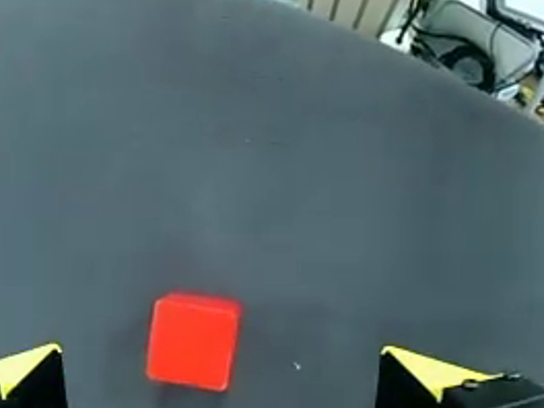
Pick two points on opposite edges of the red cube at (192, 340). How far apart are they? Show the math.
Actual span: about 3.1 cm
Edges: (149, 333), (235, 347)
Span in the image = sqrt((235 - 149)^2 + (347 - 333)^2) = 87 px
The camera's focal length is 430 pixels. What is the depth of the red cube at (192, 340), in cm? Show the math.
Depth = focal length * actual span / span in the image = 430 * 3.1 / 87 = 15.3 cm
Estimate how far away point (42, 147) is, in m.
0.20
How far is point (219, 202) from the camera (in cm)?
18.6
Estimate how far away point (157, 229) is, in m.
0.19
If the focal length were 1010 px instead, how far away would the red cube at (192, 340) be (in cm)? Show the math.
Depth = focal length * actual span / span in the image = 1010 * 3.1 / 87 = 36.0 cm
